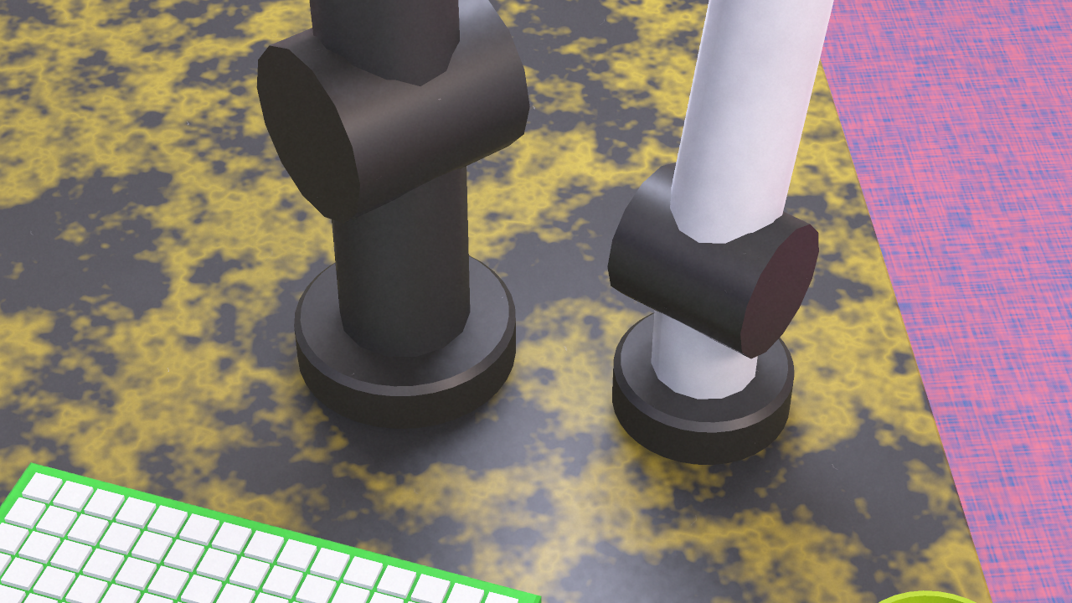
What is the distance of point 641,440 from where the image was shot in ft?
3.624

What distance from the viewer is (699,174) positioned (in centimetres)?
100.5

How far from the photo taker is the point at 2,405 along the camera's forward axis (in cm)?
113.2

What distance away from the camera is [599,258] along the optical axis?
1229 millimetres

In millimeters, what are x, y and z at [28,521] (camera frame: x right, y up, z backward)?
(-275, -119, -1046)

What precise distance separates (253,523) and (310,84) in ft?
0.803

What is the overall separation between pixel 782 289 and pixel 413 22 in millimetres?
248

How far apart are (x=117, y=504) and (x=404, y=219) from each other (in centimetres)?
22.2

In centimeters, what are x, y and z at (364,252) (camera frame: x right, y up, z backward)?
(-9.4, 2.7, -106.5)

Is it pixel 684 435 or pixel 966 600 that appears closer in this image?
pixel 966 600

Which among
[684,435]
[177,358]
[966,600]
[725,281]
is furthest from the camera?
[177,358]

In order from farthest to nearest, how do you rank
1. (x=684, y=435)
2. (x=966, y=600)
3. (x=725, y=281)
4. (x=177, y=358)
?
(x=177, y=358), (x=684, y=435), (x=725, y=281), (x=966, y=600)

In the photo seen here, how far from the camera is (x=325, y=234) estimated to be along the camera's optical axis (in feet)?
4.081

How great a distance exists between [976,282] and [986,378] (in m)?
0.147

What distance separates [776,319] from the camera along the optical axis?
3.457ft

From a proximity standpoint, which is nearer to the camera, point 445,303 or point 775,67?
point 775,67

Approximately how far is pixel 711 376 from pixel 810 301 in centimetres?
14.8

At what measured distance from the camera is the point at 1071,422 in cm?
197.0

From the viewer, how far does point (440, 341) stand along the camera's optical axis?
111.5 cm

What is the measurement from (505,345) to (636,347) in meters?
0.077

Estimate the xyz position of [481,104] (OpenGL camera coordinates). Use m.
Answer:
(-0.029, 0.103, -1.008)

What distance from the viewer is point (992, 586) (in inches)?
71.48

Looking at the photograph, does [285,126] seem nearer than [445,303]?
Yes
